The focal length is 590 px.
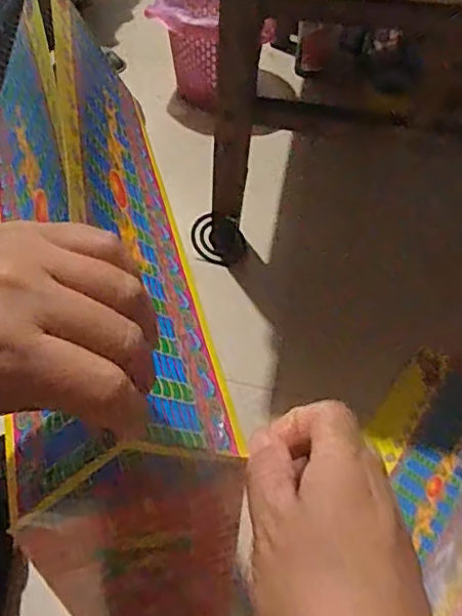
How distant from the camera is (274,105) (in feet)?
2.611

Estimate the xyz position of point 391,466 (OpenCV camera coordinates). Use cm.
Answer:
(19.9, 18.9, 84.2)

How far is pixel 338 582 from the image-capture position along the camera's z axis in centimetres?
23.9

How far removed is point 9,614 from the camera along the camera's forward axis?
2.294 feet

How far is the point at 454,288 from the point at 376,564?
87.8 cm

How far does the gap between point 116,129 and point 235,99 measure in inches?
15.97

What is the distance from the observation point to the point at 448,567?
76.4 centimetres

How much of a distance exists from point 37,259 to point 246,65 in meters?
0.590

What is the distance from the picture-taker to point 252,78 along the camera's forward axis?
0.740 m

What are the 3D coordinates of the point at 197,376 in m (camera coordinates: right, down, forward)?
(-0.020, 0.032, 0.323)

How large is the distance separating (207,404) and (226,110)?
567mm

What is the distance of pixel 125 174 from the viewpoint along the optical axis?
0.379m

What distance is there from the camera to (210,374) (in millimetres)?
331

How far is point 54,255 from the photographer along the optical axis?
216 millimetres

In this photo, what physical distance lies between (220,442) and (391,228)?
84.4cm

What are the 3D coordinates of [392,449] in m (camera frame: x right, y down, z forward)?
(0.206, 0.172, 0.861)

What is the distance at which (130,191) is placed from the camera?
374 mm
